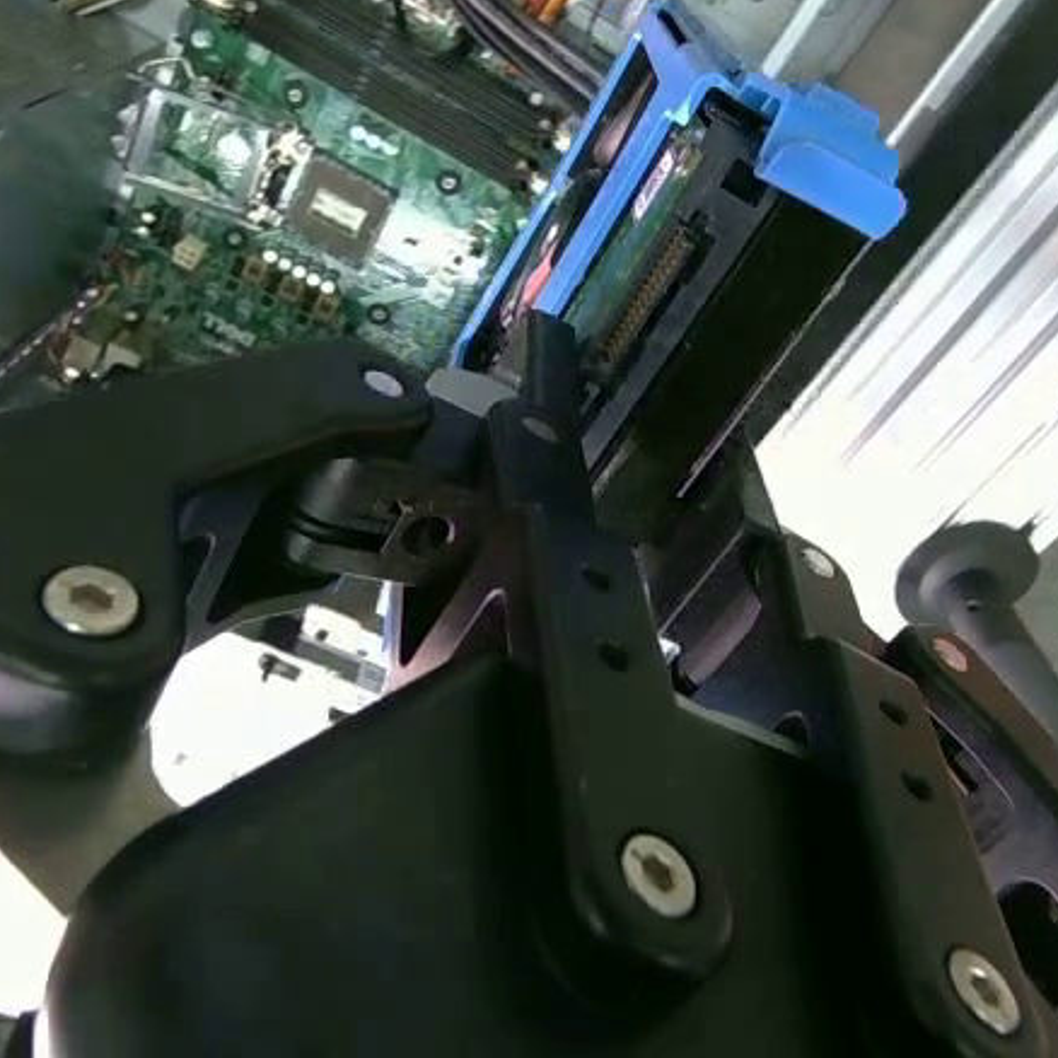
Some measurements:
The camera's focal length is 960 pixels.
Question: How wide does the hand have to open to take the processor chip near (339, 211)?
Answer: around 0.041 metres

